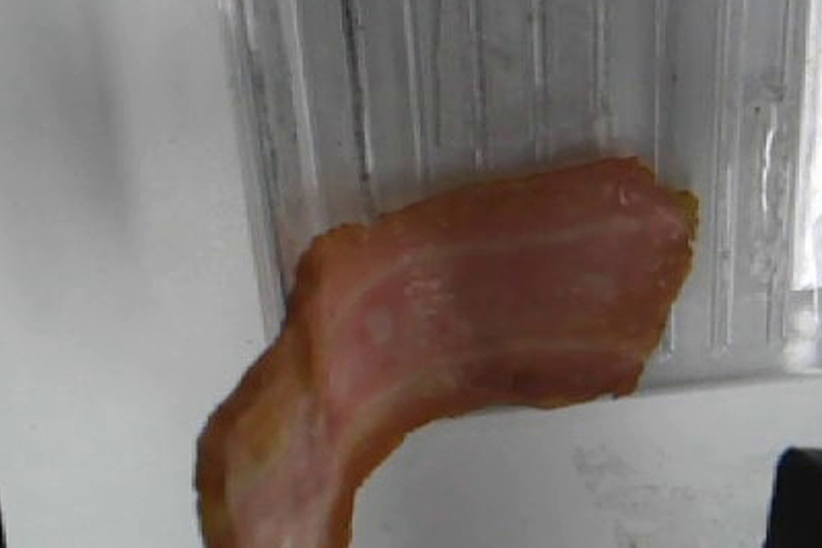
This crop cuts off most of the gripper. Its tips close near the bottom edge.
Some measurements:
Compared with the fingertips, the bacon strip near [429, 347] sits off to the side by 1.0 cm to the right.
